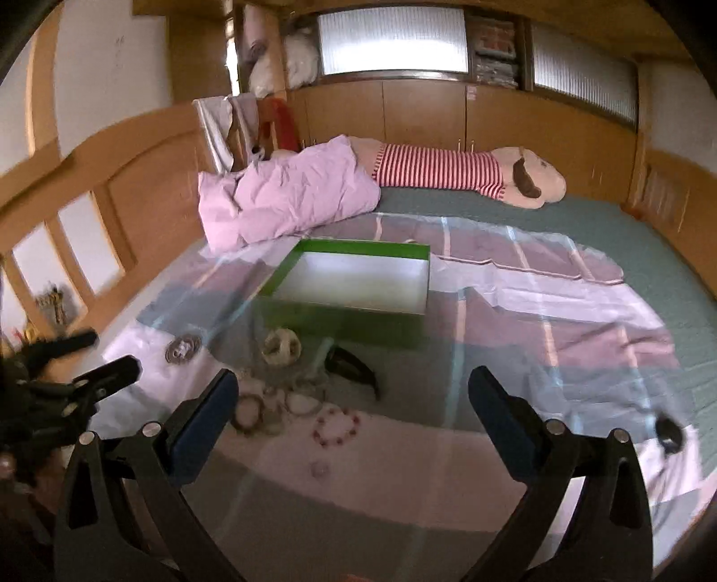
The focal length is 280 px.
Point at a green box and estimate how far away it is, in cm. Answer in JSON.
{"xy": [364, 292], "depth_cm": 53.0}
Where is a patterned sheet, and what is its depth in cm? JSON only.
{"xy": [543, 310], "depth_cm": 44.2}
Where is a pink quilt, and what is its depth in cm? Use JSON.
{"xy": [272, 198], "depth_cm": 72.1}
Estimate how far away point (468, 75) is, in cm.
90.5
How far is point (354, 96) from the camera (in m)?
1.05
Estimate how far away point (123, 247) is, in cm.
48.7
